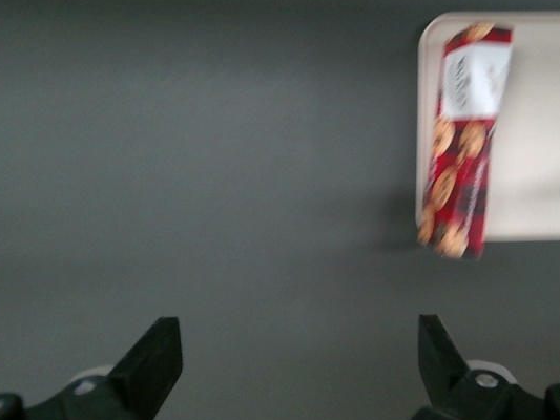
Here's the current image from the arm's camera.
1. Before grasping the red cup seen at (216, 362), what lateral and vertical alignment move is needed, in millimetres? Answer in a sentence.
I don't see a red cup.
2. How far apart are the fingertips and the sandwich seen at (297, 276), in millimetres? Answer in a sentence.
I can't tell, because I don't see any sandwich.
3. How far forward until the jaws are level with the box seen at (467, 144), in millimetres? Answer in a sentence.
Along where the gripper points, the separation between its tips and the box seen at (467, 144) is 285 millimetres.
